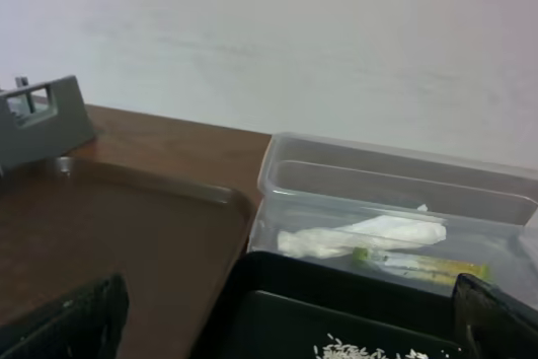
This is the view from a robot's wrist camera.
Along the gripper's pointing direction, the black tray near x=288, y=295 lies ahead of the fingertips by 0.158 m.
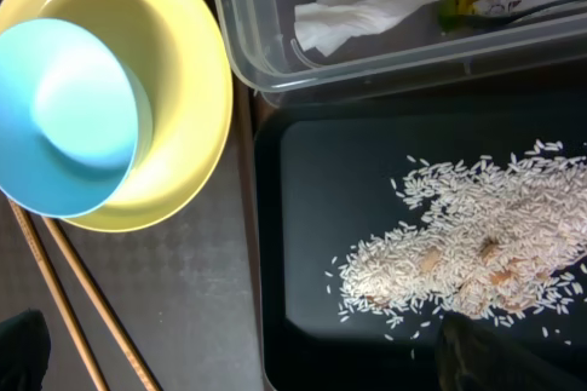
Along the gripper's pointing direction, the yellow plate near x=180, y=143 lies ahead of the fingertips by 0.193 m.
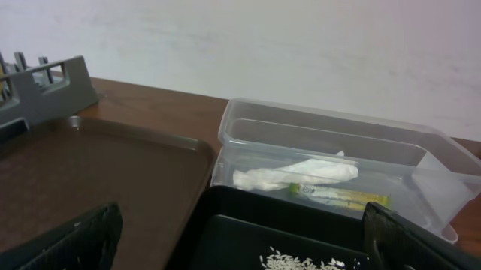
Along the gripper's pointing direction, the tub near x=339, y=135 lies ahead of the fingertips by 0.272 m.
